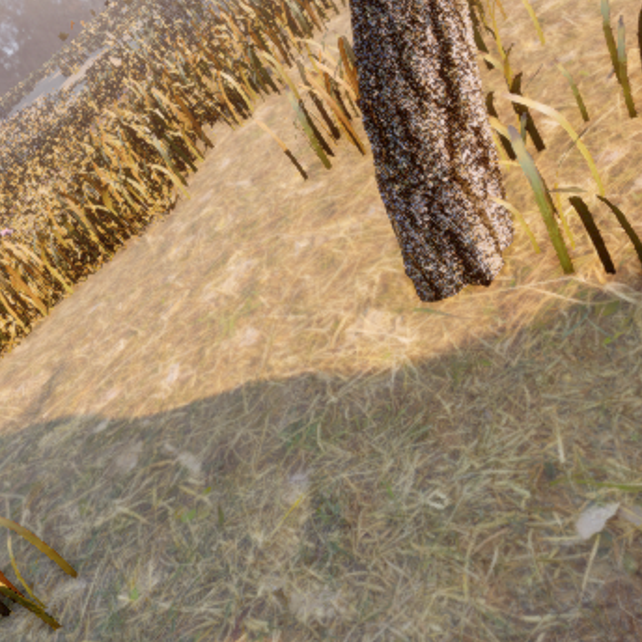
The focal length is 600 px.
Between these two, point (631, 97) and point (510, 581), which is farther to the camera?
point (631, 97)

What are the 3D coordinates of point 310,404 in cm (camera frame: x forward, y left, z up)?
(449, 10, -61)

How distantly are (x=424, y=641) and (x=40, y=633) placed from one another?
8.99 feet

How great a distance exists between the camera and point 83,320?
8149mm

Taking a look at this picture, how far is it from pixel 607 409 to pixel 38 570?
13.7ft

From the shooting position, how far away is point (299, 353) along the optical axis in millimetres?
5001

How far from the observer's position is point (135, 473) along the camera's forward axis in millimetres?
4920

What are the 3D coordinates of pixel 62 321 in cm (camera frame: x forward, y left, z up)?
(855, 388, 0)

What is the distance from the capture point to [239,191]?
845 centimetres

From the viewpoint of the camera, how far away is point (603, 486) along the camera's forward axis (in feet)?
9.97

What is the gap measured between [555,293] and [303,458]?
1987 millimetres

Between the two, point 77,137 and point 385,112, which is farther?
point 77,137

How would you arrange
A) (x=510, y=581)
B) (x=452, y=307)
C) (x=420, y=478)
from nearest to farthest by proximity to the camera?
(x=510, y=581)
(x=420, y=478)
(x=452, y=307)

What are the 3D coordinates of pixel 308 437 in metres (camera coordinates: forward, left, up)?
(4.25, 0.11, -0.81)

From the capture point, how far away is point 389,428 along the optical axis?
3.95m

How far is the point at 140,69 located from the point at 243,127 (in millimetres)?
14935

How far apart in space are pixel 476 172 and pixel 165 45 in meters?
23.7

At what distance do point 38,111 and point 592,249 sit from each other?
3898 centimetres

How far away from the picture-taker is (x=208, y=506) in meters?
4.22

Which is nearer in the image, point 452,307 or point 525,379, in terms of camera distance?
point 525,379

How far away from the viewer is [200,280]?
7.01 metres

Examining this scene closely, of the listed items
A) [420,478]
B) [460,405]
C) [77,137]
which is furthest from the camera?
[77,137]

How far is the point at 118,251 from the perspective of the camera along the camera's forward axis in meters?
9.66
